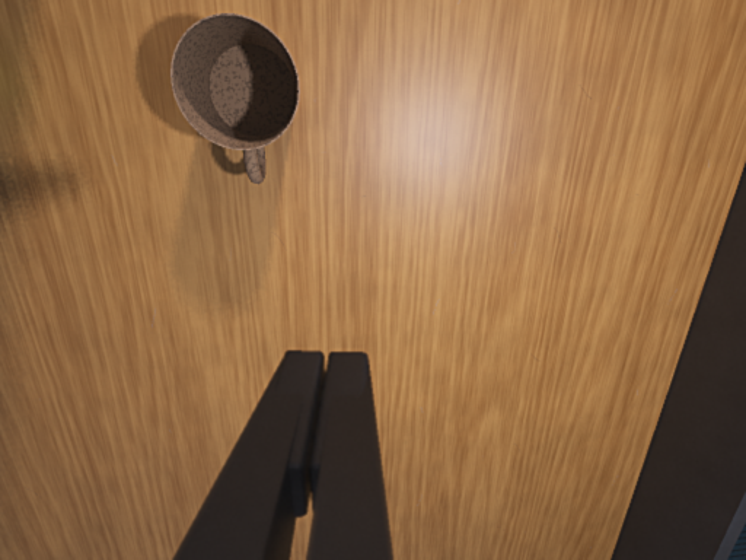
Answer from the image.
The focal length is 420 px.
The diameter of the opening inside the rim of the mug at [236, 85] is 8 cm.
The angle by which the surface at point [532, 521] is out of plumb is 90°.
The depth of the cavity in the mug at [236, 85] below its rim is 9 cm.
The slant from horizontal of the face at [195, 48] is 87°.
